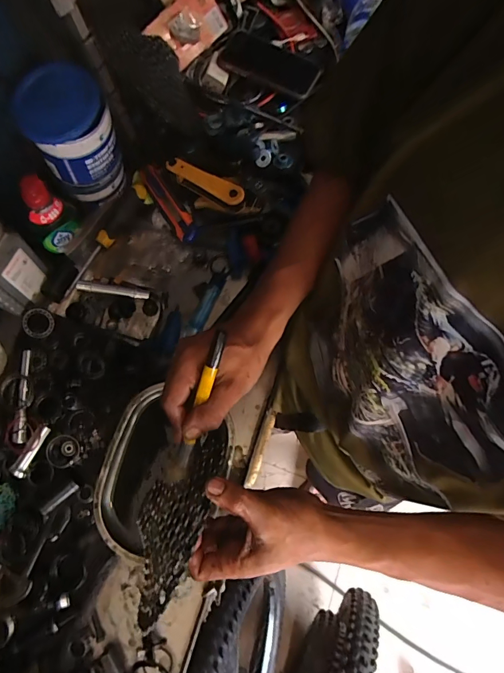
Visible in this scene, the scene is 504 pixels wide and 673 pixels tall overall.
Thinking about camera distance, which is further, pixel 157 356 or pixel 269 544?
pixel 157 356

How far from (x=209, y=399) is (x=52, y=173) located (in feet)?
1.224

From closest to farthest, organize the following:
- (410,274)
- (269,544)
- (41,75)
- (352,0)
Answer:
1. (410,274)
2. (269,544)
3. (41,75)
4. (352,0)

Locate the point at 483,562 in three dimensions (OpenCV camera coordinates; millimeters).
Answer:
(184, 186, 336)

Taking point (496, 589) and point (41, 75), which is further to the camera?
point (41, 75)

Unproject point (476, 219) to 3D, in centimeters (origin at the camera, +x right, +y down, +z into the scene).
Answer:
(10.6, -5.7, 20.0)

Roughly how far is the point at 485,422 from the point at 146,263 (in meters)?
0.481

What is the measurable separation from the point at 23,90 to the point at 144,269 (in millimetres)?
257

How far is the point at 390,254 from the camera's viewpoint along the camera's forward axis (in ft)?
0.851

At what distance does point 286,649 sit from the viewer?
3.933ft

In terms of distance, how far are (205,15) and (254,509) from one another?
69.2 cm

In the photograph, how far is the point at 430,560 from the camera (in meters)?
0.339

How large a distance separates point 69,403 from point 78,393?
1.9 centimetres

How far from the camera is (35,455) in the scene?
1.509ft

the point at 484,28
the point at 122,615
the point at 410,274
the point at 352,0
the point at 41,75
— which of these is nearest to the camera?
the point at 484,28

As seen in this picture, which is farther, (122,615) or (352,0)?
(352,0)

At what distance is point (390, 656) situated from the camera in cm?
127.8

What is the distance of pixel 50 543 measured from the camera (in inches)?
17.59

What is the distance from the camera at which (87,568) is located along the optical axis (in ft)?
1.462

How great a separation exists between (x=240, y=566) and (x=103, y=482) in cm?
22.7

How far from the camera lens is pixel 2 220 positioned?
0.441 m

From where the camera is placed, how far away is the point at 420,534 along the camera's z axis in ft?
1.149

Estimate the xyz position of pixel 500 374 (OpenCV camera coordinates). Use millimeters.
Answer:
(132, 21, 226)
